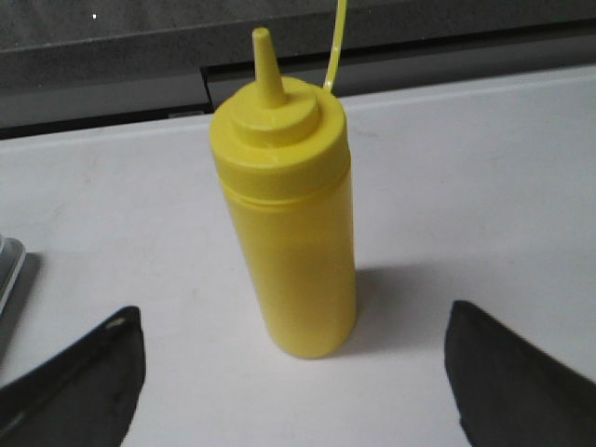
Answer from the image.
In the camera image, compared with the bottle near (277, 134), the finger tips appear lower.
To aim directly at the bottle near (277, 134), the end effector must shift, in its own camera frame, up.
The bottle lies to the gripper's left.
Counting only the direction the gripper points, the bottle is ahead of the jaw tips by 8.2cm.
